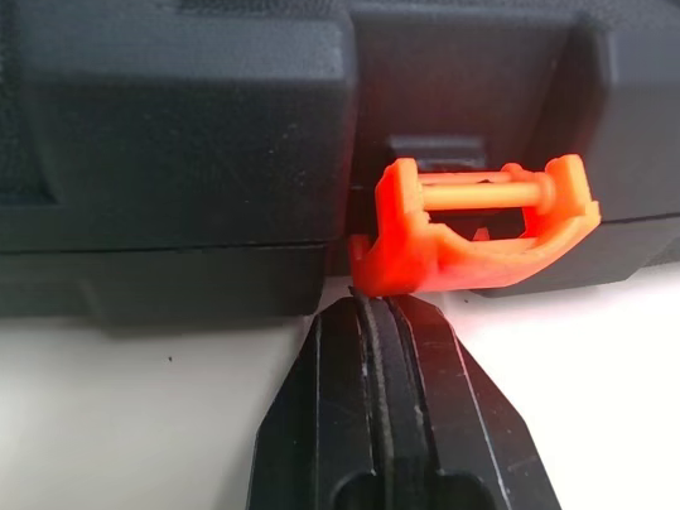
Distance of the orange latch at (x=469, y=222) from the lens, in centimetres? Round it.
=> About 7 cm.
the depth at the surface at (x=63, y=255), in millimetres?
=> Estimated at 68 mm.
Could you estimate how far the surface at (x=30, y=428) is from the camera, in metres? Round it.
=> Maybe 0.08 m.
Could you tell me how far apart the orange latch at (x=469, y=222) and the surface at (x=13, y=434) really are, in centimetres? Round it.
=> Approximately 8 cm.
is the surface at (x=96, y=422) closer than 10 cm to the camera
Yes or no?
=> Yes.
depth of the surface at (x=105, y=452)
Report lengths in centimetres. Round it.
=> Its depth is about 8 cm.
